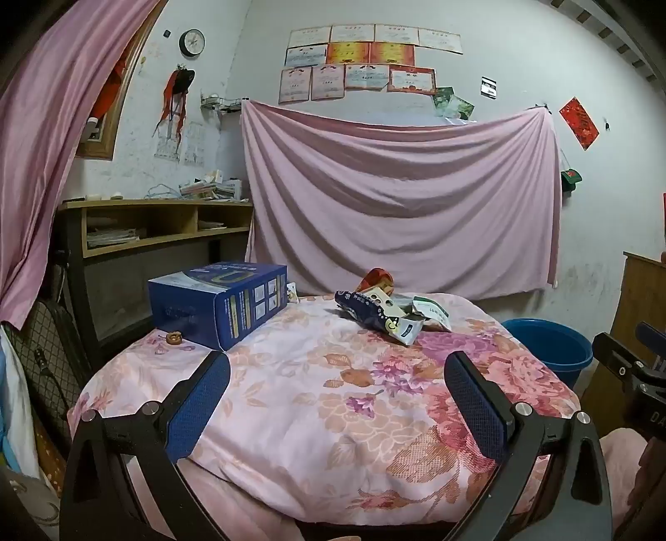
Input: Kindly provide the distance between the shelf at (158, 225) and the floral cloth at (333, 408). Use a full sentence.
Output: The 3D distance between the shelf at (158, 225) and the floral cloth at (333, 408) comes to 110.6 centimeters.
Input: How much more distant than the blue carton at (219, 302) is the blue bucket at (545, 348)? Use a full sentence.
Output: The extra depth of the blue bucket at (545, 348) over the blue carton at (219, 302) is 22.2 centimeters.
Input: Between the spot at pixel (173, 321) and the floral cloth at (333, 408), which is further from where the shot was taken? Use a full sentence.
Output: Between the floral cloth at (333, 408) and the spot at pixel (173, 321), the more distant from the lens is the spot at pixel (173, 321).
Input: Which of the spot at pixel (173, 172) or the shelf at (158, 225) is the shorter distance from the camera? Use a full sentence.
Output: Of the two, the spot at pixel (173, 172) and the shelf at (158, 225), the one nearest the camera is the shelf at (158, 225).
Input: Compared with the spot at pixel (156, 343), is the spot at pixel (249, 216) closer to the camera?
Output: no
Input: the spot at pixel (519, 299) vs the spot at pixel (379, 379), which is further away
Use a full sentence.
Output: Comparing how far the spot at pixel (519, 299) and the spot at pixel (379, 379) are from the camera, the farther is the spot at pixel (519, 299).
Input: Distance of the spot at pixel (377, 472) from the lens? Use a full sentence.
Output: Looking through the camera, the spot at pixel (377, 472) is about 13.5 centimeters away.
